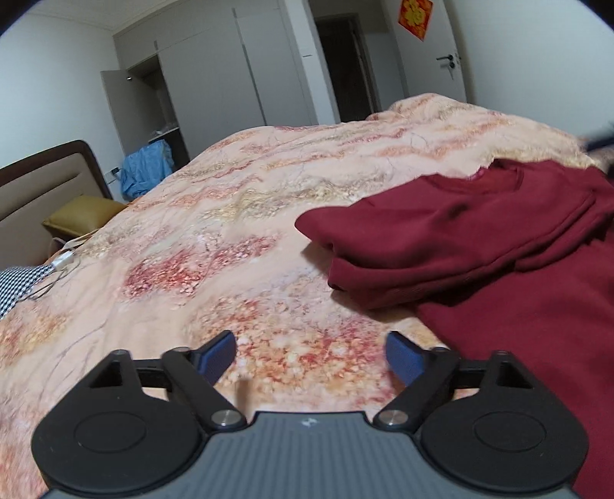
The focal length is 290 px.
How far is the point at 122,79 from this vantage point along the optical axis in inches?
78.06

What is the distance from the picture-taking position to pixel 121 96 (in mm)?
2013

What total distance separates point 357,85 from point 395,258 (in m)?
4.472

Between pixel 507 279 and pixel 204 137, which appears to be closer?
pixel 507 279

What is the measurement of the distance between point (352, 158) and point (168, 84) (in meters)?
2.653

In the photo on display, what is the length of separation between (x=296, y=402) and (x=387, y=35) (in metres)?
4.247

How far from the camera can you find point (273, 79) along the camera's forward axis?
2.272m

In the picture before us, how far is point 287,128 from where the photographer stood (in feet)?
4.786

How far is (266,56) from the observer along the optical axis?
7.027 ft

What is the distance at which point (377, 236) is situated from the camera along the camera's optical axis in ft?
0.760

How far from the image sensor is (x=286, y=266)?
286 millimetres

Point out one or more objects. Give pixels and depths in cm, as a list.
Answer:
- floral bedspread (238, 215): 45.6 cm
- dark red garment (479, 245): 21.4 cm
- doorway (345, 65): 351.4 cm

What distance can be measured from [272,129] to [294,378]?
57.87 inches

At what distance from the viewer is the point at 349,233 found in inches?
9.51

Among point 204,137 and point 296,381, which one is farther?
point 204,137

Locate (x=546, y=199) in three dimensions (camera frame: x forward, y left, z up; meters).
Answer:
(0.258, -0.299, 0.082)

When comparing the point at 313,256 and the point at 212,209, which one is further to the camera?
the point at 212,209

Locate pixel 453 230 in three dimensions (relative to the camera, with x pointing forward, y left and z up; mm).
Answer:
(227, -127, 30)
